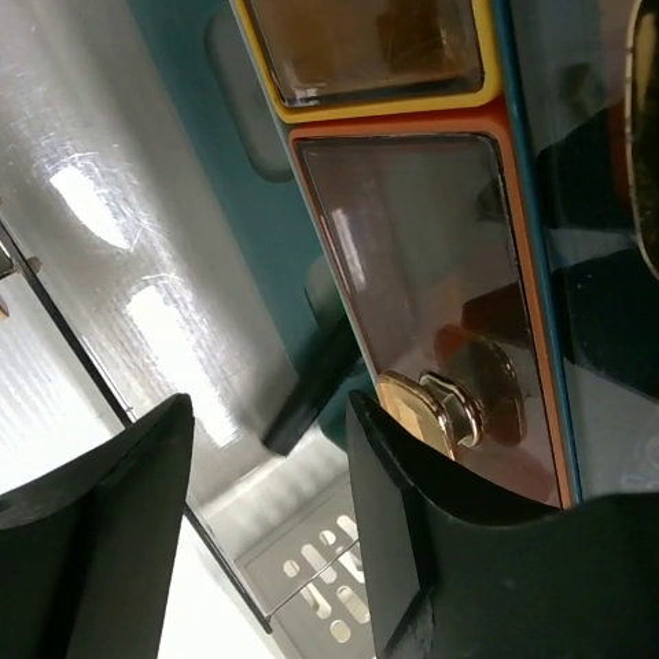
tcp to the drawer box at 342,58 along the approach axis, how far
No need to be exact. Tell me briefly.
3 centimetres along the approach axis.

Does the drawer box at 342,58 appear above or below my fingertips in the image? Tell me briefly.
In the image, the drawer box at 342,58 is above the fingertips.

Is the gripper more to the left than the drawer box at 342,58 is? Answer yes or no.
Yes.

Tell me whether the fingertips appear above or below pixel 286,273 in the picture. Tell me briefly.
In the picture, the fingertips are below pixel 286,273.

